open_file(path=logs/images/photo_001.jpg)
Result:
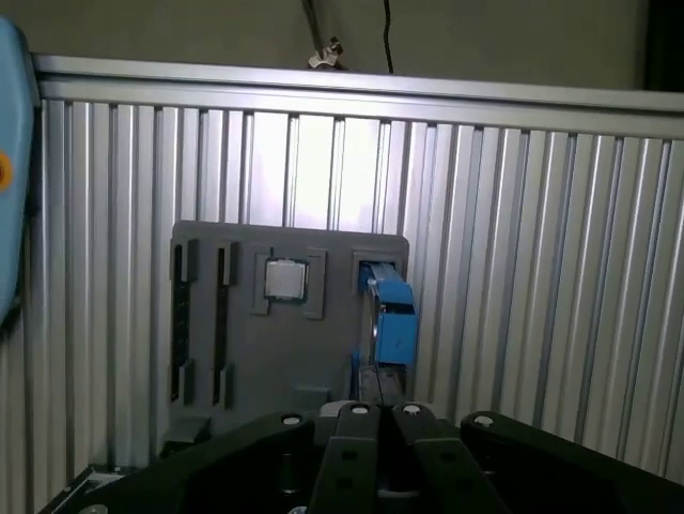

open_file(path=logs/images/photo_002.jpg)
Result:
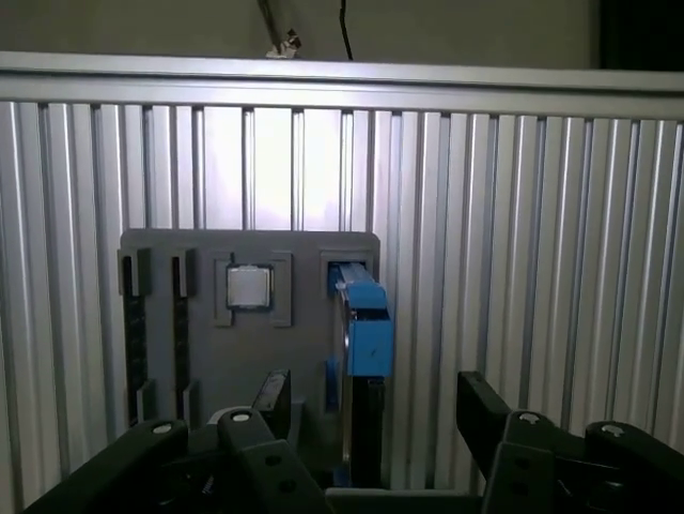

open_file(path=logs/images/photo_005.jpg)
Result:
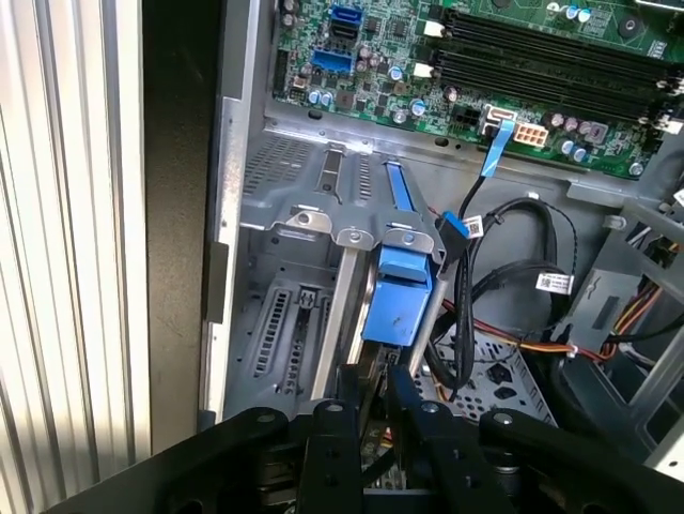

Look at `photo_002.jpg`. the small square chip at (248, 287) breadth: 33 millimeters
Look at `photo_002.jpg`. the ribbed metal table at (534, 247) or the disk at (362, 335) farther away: The ribbed metal table
